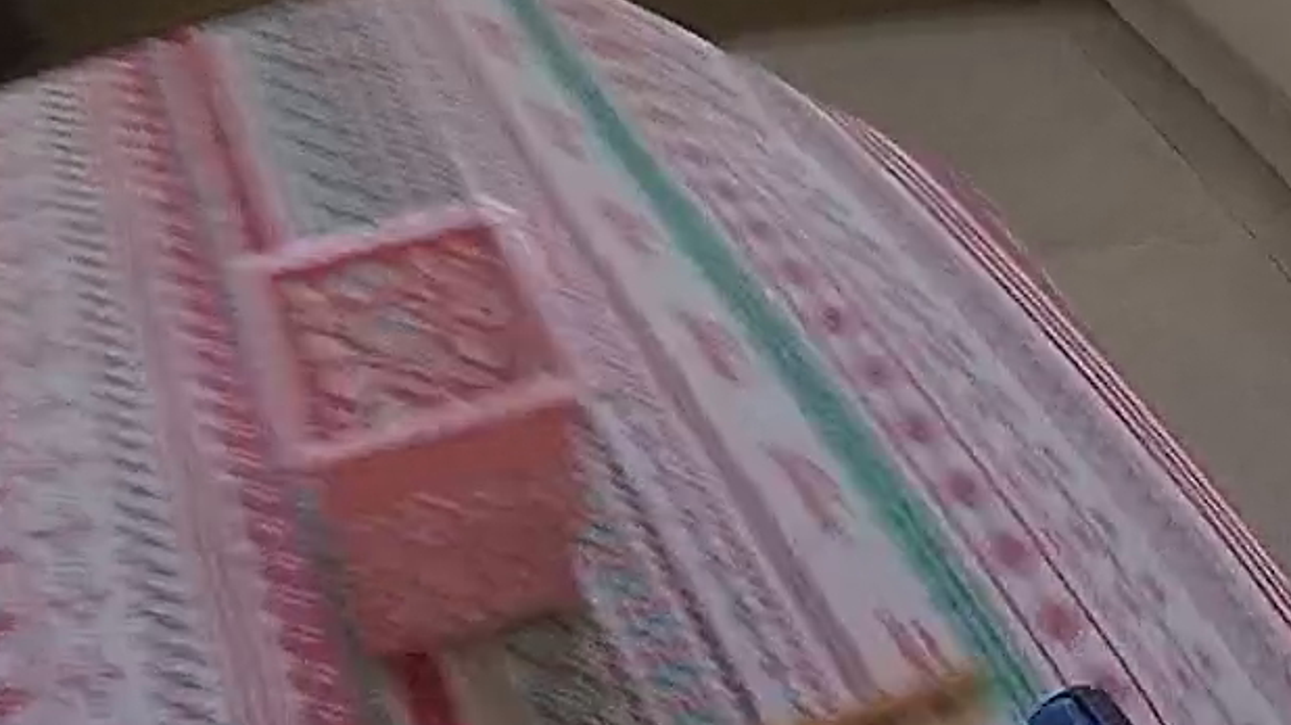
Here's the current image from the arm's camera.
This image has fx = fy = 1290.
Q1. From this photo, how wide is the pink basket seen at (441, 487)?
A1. 6.8 centimeters

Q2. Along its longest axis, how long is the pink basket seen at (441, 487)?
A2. 11.6 centimeters

